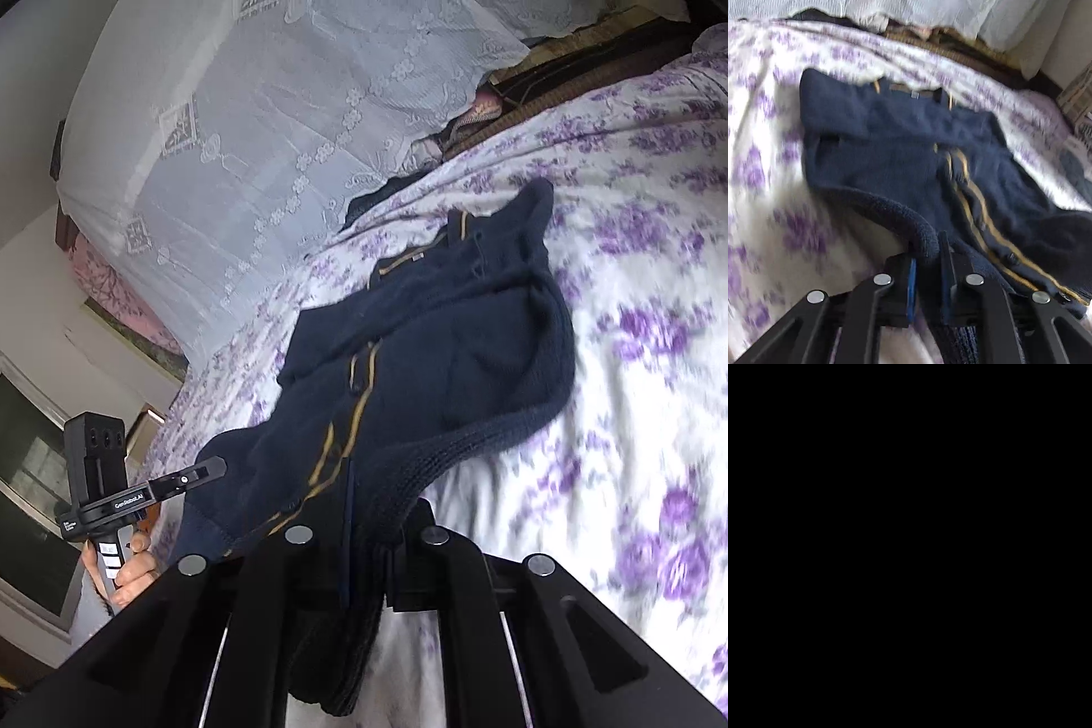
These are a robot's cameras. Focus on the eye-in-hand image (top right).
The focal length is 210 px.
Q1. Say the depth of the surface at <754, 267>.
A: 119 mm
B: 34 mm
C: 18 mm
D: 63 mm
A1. A: 119 mm

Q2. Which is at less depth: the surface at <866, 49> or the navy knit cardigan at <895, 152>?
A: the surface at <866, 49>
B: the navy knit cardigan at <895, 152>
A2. B: the navy knit cardigan at <895, 152>

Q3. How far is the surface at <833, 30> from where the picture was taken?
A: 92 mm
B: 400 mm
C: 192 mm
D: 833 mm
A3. B: 400 mm

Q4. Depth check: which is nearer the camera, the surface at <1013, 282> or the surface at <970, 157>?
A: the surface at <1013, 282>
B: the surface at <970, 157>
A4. A: the surface at <1013, 282>

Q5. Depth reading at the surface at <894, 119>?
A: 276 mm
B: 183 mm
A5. A: 276 mm

